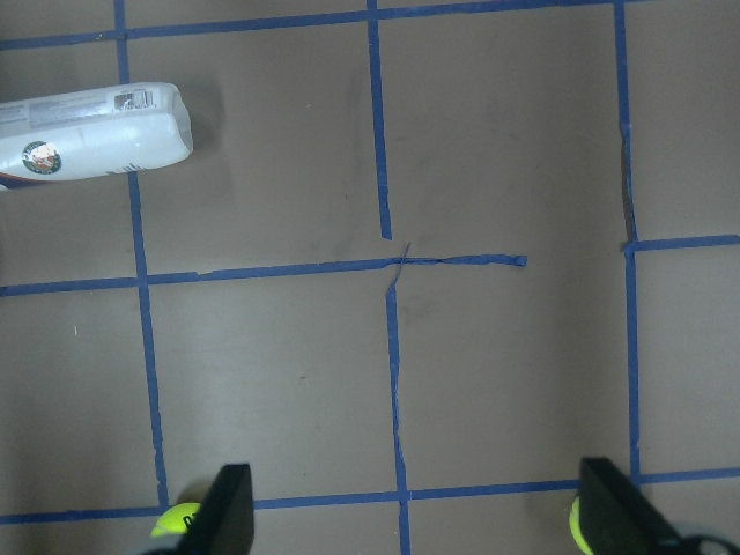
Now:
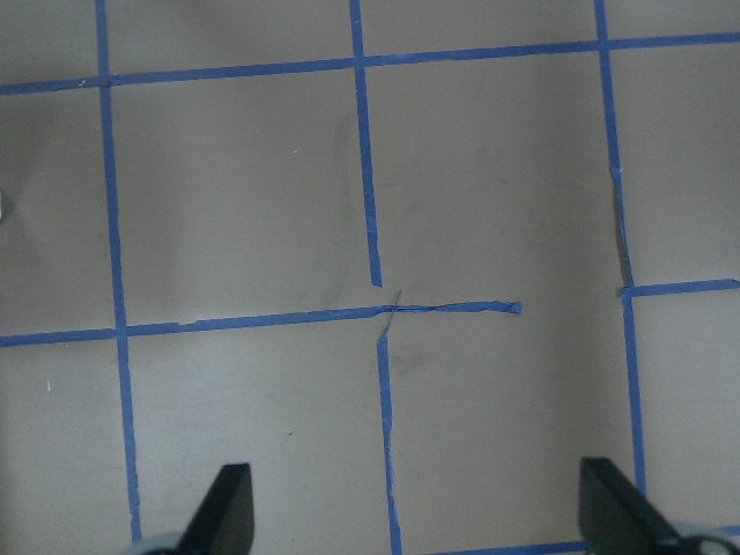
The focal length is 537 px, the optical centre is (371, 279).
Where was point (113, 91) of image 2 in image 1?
[130, 45]
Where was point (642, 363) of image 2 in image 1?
[642, 316]
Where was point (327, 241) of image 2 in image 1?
[339, 194]
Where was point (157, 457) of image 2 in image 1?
[179, 397]
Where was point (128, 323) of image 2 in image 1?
[149, 272]
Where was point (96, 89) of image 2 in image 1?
[113, 42]
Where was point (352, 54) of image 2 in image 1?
[365, 7]
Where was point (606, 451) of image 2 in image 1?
[603, 399]
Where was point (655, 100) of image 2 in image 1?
[667, 54]
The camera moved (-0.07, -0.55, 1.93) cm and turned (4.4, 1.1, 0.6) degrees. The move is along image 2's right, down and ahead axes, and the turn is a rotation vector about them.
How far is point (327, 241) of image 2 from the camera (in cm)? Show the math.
Match in image 1: (339, 194)
Lens distortion: small
Corrected for the turn = (339, 194) rotated by (-4.4, -1.1, -0.6) degrees = (328, 236)
Disparity in y = 236 − 241 = -5 px, too small to triangulate
Estimated depth ≈ 51.2 cm
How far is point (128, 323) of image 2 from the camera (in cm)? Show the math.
Match in image 1: (149, 272)
Lens distortion: small
Corrected for the turn = (149, 272) rotated by (-4.4, -1.1, -0.6) degrees = (136, 316)
Disparity in x = 136 − 128 = 8 px, too small to triangulate
Estimated depth ≈ 50.8 cm
